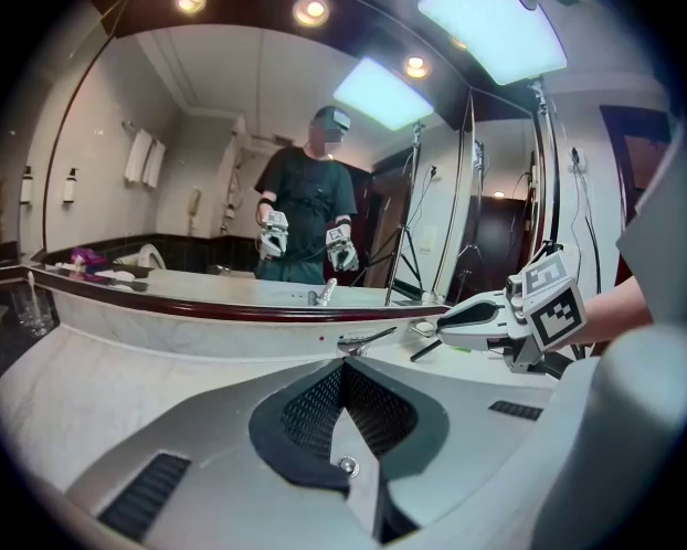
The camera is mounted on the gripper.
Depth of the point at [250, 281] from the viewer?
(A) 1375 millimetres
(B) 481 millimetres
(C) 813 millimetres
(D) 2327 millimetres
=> (C)
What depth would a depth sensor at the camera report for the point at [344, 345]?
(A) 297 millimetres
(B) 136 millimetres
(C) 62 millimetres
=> (A)
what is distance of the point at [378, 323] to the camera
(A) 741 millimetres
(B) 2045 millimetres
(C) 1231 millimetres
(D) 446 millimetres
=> (D)
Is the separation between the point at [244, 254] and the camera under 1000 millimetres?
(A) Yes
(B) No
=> (B)
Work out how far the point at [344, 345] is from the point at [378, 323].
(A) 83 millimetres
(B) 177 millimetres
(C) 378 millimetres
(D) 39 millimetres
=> (B)
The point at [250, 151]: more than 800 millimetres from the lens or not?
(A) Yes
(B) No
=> (A)
